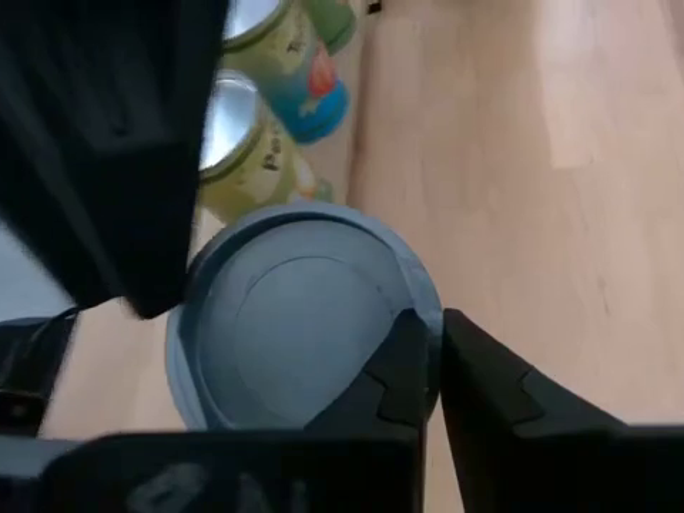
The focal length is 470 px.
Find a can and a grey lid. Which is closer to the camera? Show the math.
Can: at (272, 44), depth: about 26.4 cm
Grey lid: at (307, 275), depth: about 11.4 cm
Depths: 11.4 < 26.4
Answer: grey lid
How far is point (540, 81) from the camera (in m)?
0.35
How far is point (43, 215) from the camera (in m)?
0.10
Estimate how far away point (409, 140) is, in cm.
36.9
